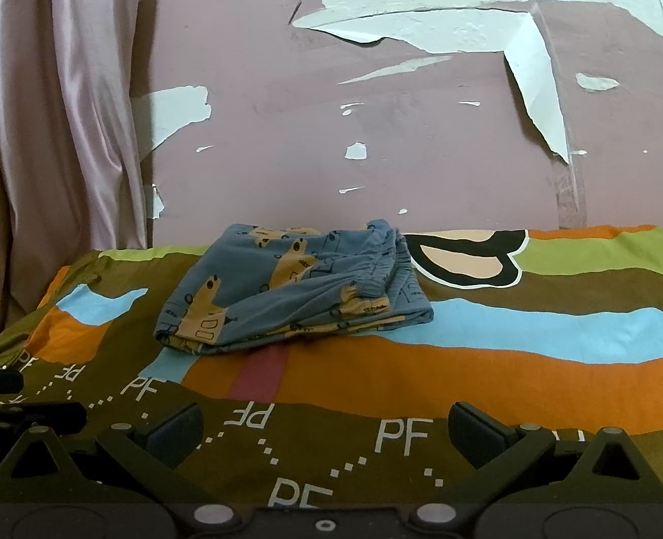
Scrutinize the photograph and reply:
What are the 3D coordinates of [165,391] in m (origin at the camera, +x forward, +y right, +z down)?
(0.257, -0.126, 0.090)

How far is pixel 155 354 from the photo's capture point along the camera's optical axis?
0.302 m

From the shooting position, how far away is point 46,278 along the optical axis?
1.639ft

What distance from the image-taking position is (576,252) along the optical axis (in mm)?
356

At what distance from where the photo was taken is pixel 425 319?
0.284 m

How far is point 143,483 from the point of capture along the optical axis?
58 millimetres

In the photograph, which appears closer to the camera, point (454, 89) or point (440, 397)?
point (440, 397)

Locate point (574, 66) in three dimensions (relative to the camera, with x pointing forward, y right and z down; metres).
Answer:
(0.351, 0.300, -0.264)

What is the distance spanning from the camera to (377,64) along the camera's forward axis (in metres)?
0.417

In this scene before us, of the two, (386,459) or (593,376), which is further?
(593,376)

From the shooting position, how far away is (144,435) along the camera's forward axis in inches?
3.41

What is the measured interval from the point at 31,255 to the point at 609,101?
2.782 ft

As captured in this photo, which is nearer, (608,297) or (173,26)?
(608,297)

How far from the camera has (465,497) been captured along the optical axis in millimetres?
56

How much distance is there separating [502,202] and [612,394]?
30.9cm

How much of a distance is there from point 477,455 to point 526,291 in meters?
0.251

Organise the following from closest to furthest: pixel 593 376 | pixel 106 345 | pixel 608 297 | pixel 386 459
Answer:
pixel 386 459 < pixel 593 376 < pixel 608 297 < pixel 106 345

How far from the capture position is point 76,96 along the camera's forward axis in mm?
424

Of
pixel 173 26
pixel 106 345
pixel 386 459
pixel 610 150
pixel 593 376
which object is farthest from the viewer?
pixel 173 26

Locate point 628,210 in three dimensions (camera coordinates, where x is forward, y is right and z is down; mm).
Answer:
(402, 408, -96)

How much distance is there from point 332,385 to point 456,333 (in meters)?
0.101

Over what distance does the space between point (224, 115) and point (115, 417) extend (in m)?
0.409

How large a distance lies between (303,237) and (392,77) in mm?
230
